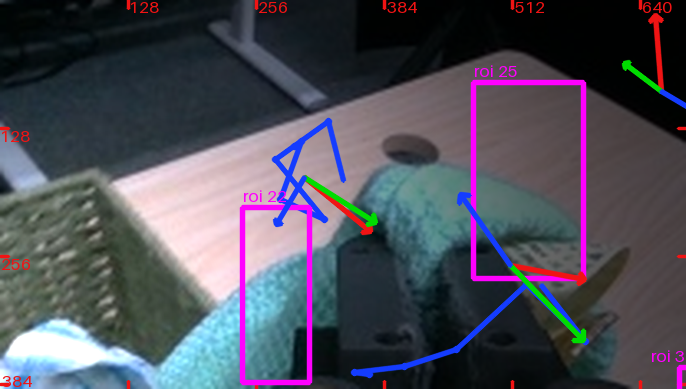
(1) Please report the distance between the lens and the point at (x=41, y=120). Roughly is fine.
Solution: 1.7 m
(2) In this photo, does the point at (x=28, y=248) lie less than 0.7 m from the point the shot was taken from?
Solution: yes
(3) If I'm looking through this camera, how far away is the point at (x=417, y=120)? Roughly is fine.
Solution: 0.7 m
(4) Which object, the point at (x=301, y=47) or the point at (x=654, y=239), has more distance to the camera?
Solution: the point at (x=301, y=47)
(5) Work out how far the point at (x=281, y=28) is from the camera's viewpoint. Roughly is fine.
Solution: 2.3 m
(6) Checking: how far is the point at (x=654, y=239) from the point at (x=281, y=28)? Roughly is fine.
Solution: 1.9 m
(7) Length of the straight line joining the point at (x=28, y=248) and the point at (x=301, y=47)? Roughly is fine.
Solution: 1.9 m
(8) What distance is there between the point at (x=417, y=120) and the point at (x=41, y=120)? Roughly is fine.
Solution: 1.3 m
